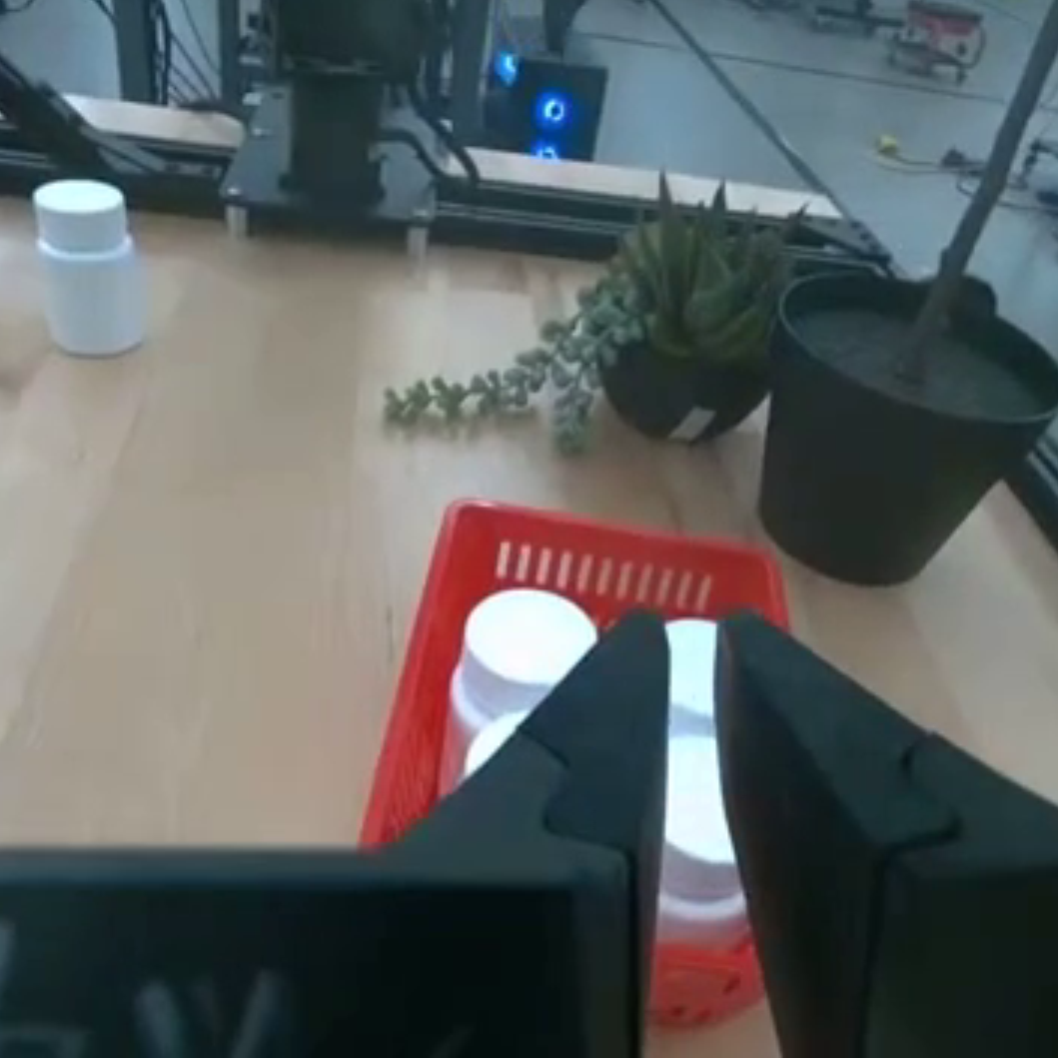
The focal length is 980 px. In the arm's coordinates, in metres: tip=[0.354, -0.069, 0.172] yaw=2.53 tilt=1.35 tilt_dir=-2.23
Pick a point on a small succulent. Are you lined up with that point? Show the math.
Small succulent: at (672, 358)
Spot straight below the gripper: below the image
Error right in the image ≈ 0.043 m
Error up in the image ≈ 0.322 m
Image right, in the arm's axes = (cos(yaw), sin(yaw)) = (cos(2.53), sin(2.53)) = (-0.819, 0.574)
Image up, in the arm's axes = (-sin(yaw), cos(yaw)) = (-0.574, -0.819)
Move = error right · image right + error up · image up = 0.043 · (-0.819, 0.574) + 0.322 · (-0.574, -0.819) = (-0.220, -0.239) m
Goal = tip + move = (0.354, -0.069) + (-0.220, -0.239) = (0.134, -0.308) m
Distance to move = √((-0.220)² + (-0.239)²) = 0.325 m
Lined up (within 0.02 m)? 0.325 ≥ 0.02, so no
